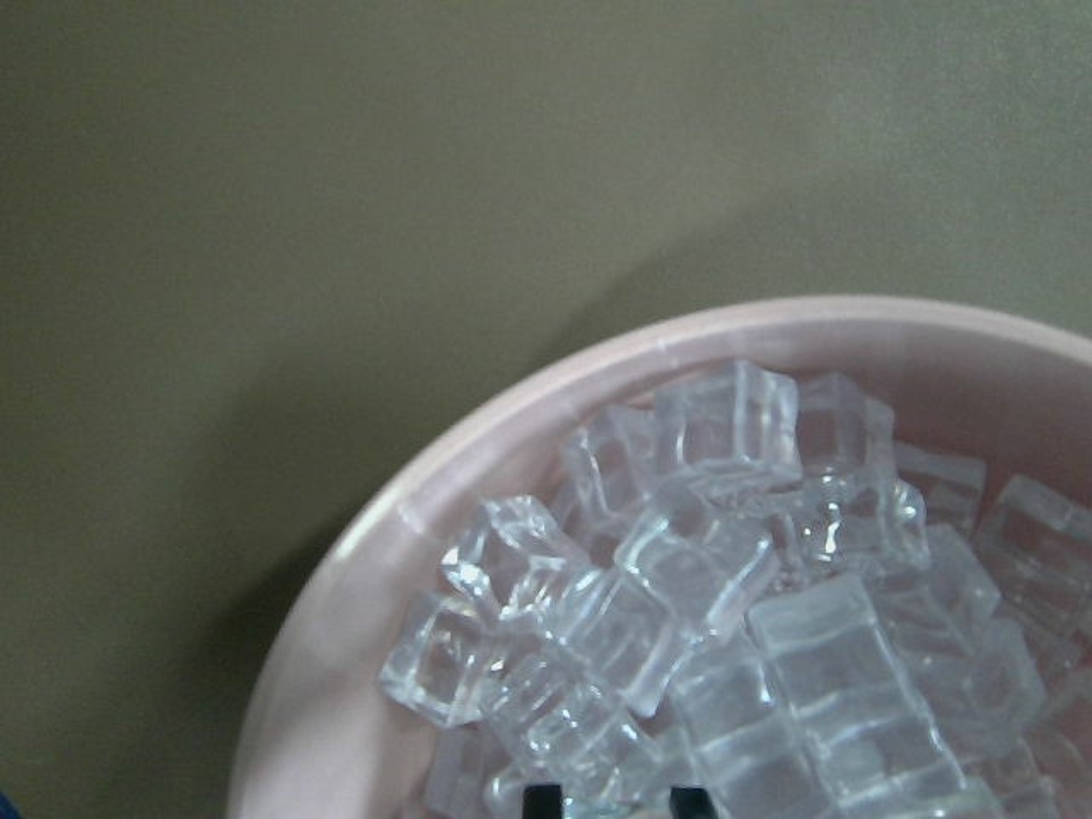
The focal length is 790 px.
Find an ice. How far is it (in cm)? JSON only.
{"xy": [437, 664], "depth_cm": 17.5}
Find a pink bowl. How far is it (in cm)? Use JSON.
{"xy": [992, 384], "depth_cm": 14.0}
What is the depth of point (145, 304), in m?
0.226
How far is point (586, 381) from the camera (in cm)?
12.8
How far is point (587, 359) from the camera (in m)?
0.122
